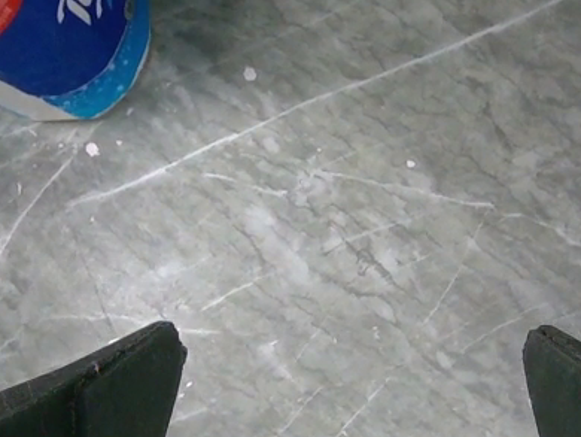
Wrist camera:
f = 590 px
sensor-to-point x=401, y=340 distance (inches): 11
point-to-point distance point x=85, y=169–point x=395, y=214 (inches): 7
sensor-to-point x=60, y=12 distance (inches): 10
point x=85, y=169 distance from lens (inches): 13
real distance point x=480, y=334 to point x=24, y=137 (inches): 11
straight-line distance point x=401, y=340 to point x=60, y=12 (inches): 8
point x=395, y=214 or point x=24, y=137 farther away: point x=24, y=137
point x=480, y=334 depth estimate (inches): 11
